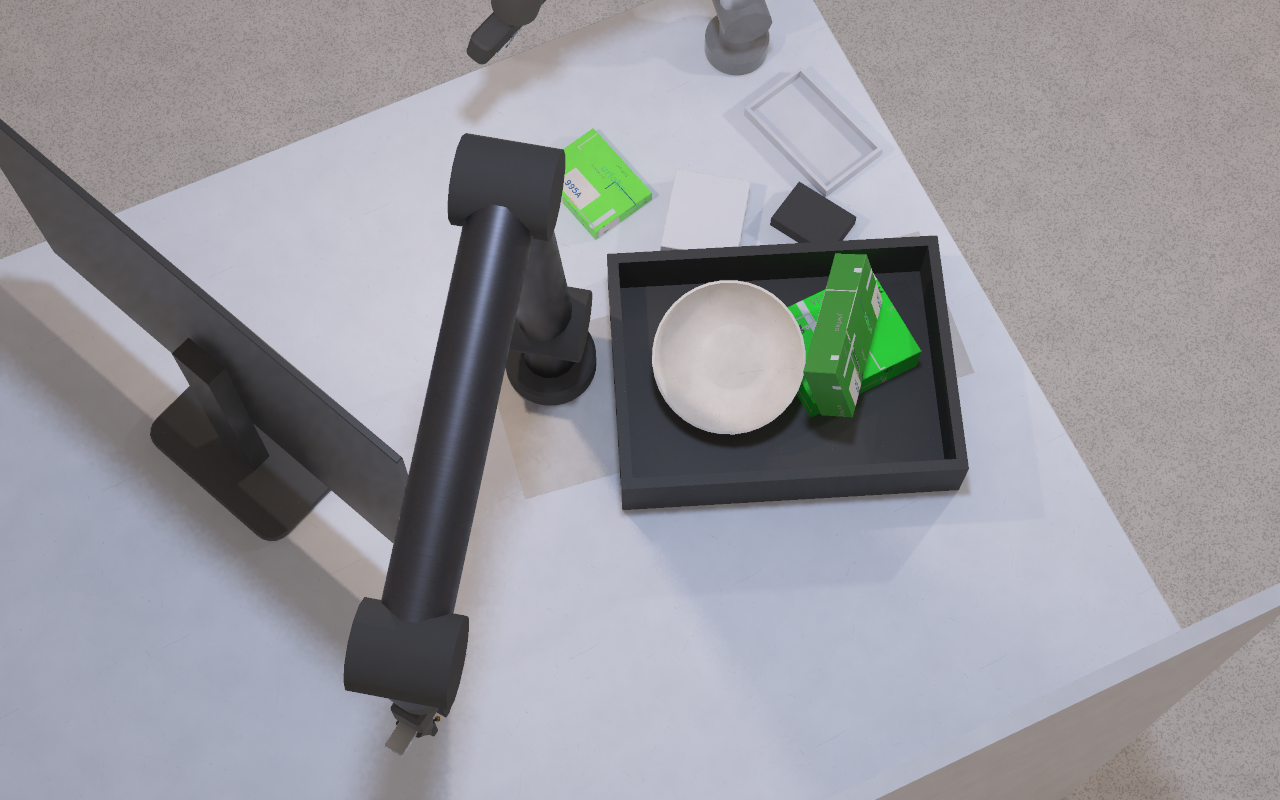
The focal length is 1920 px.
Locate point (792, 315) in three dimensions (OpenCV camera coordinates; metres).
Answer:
(0.178, -0.099, 2.247)

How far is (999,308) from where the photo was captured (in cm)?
326.9

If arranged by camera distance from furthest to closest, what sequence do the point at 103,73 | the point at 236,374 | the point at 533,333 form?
the point at 103,73 > the point at 533,333 > the point at 236,374

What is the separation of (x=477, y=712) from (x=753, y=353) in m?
0.533

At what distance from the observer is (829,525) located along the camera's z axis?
2.267m

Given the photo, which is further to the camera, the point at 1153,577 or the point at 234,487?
the point at 1153,577

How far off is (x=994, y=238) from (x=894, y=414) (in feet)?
3.571

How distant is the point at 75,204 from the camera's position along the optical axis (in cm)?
192.9

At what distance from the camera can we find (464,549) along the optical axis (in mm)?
1693

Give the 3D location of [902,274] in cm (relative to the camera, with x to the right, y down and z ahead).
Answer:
(32.5, -15.5, 238.5)

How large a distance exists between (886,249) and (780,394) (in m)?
0.224

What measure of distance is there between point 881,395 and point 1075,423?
969mm

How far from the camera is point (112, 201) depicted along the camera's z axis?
333.9 cm

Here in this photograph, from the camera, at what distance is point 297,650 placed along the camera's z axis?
221.0cm

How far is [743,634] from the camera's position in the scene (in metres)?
2.218

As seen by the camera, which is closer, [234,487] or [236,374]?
[236,374]

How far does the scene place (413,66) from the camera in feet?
11.288
